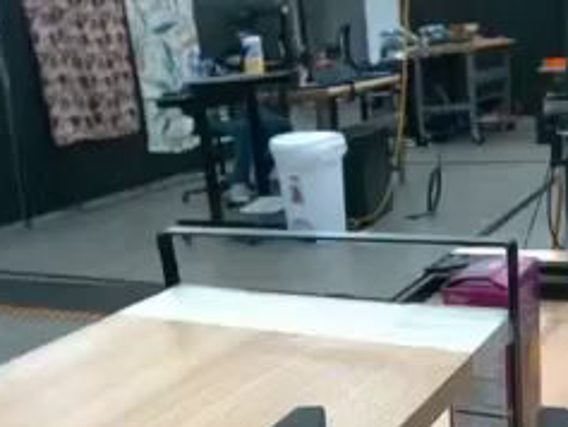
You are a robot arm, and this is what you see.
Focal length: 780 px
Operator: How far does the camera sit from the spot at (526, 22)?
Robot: Looks like 547.2 centimetres.
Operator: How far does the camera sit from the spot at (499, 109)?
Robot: Looks like 565.0 centimetres.
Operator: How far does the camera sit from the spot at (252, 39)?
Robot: Looks like 436.4 centimetres.
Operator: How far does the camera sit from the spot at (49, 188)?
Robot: Looks like 555.7 centimetres.
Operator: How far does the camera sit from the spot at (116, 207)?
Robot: Looks like 571.3 centimetres.
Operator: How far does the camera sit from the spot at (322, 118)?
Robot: Looks like 516.6 centimetres.
